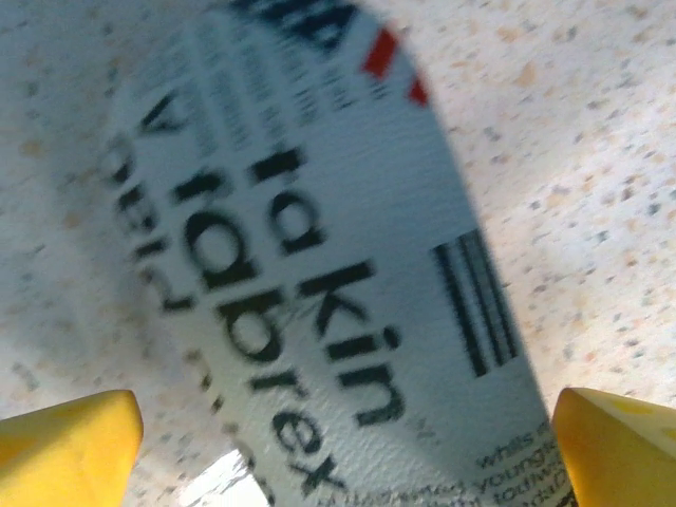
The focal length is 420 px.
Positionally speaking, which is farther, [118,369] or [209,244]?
[118,369]

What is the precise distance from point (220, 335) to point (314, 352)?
0.02 m

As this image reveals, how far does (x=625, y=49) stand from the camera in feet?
0.30

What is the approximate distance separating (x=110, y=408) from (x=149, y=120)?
0.188 ft

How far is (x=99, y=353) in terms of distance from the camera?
0.336 feet

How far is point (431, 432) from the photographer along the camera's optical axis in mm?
70

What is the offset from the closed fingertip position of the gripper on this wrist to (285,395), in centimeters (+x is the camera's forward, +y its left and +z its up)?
(-2.0, 1.1, 1.0)

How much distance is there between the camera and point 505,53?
9.0 centimetres

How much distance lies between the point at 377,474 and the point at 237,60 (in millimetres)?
74

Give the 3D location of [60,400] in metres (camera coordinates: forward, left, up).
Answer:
(0.105, 0.071, -0.037)

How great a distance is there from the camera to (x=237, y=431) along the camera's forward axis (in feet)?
0.26

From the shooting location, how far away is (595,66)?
0.302 feet

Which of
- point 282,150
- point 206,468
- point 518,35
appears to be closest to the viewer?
point 282,150

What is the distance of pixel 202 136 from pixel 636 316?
4.46 inches

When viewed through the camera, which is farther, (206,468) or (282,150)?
(206,468)

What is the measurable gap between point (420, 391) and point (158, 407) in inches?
2.88

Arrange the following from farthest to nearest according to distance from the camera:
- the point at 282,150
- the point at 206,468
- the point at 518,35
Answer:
the point at 206,468 → the point at 518,35 → the point at 282,150

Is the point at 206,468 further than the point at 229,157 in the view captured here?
Yes

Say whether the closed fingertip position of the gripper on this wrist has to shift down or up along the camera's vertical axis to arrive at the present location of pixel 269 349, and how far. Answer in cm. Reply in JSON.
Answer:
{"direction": "up", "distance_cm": 1.9}

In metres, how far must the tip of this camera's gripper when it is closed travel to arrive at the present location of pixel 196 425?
0.04

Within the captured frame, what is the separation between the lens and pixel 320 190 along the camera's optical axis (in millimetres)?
65

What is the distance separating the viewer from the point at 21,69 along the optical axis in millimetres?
87

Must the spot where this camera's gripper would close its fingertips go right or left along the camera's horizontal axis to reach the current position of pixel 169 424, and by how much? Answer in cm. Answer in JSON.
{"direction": "left", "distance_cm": 4.6}

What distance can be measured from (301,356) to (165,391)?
55 millimetres

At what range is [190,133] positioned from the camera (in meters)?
0.07

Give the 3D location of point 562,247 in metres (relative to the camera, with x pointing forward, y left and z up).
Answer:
(0.102, -0.055, 0.002)

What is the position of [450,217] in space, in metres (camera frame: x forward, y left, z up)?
(0.065, -0.017, 0.006)
